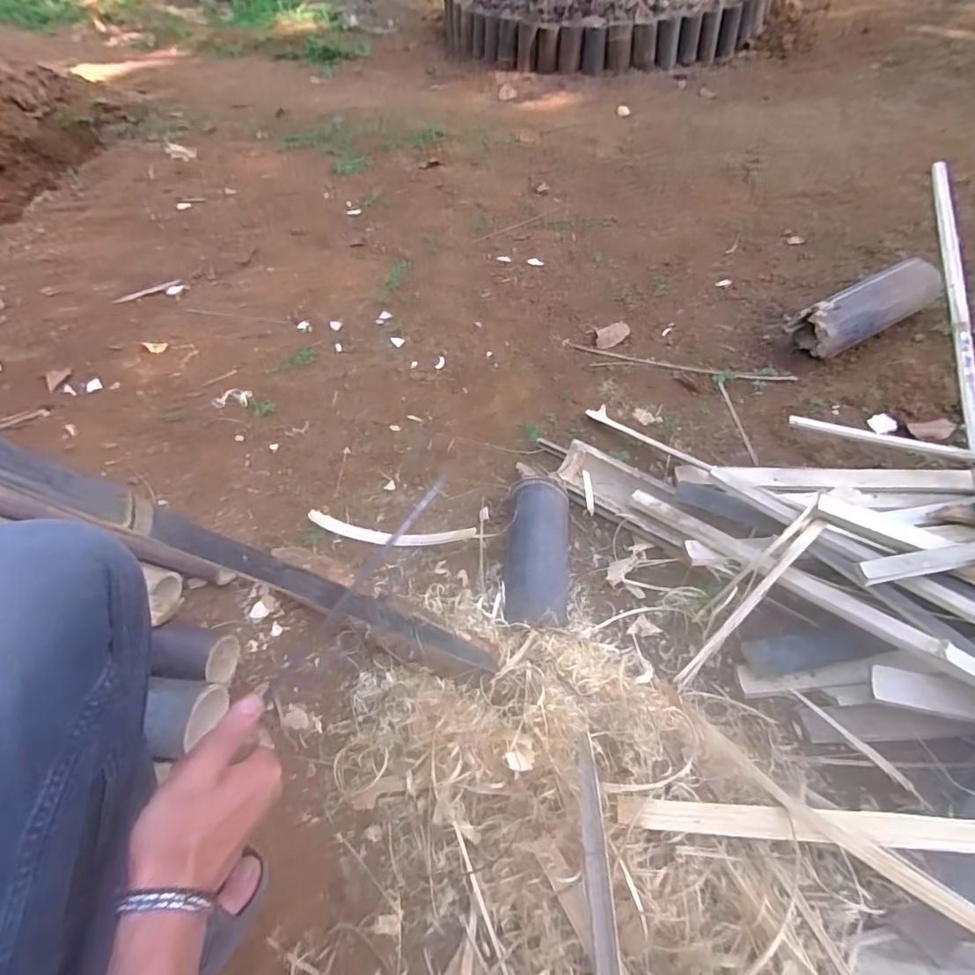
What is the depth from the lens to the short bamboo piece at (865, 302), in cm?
109.3
